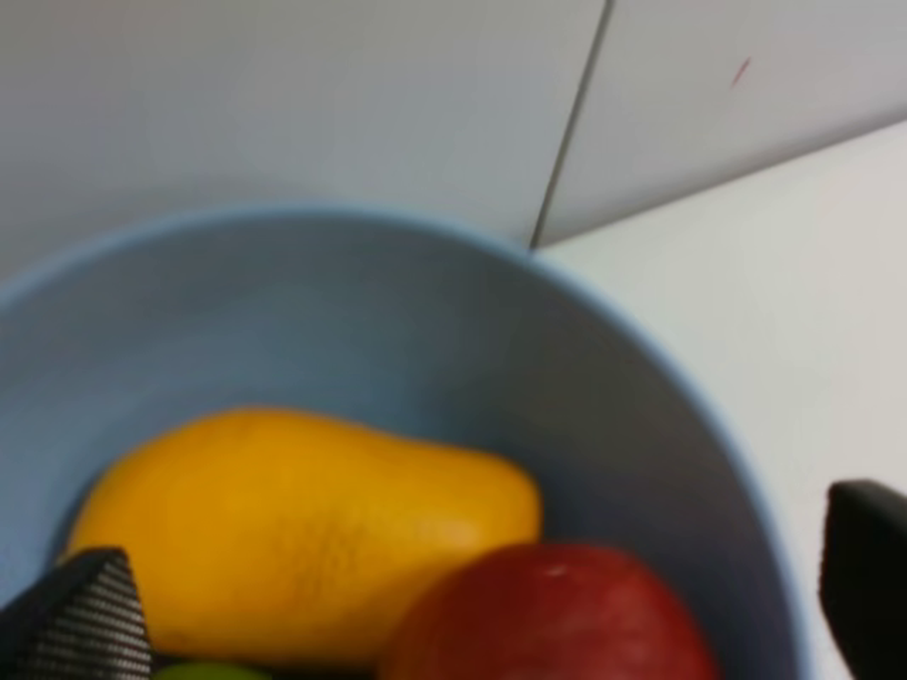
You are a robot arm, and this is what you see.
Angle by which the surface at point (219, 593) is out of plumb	52°
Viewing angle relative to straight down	37°
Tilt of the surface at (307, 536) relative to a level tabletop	14°
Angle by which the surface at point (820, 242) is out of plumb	90°
